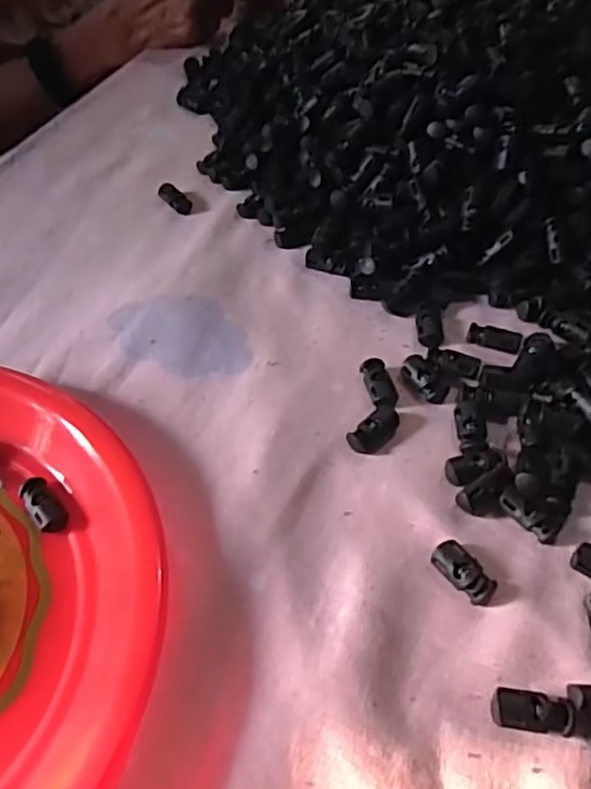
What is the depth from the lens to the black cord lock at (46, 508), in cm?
30.7
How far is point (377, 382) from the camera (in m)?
0.34
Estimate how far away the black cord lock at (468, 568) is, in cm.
28.1
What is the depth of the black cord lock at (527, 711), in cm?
24.7
